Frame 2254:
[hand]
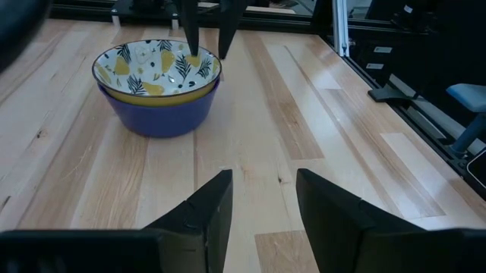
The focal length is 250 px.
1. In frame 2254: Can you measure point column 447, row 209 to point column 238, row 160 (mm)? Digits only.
198
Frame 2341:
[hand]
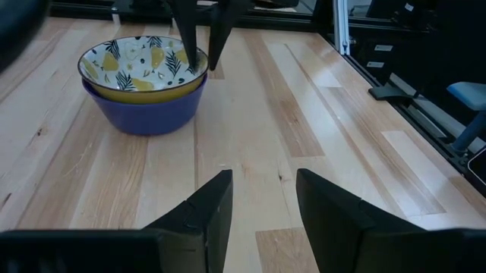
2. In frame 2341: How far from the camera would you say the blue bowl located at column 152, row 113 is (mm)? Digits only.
219
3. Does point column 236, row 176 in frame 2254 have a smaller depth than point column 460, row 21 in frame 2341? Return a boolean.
True
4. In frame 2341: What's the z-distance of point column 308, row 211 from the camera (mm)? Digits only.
92
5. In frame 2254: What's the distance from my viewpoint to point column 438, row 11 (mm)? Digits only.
550
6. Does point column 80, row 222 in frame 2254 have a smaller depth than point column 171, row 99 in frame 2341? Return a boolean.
True
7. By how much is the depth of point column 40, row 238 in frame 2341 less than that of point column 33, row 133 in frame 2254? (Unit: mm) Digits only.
200
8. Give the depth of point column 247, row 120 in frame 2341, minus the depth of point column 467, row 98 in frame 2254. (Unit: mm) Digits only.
-305
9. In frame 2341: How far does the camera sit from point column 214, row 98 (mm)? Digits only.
312
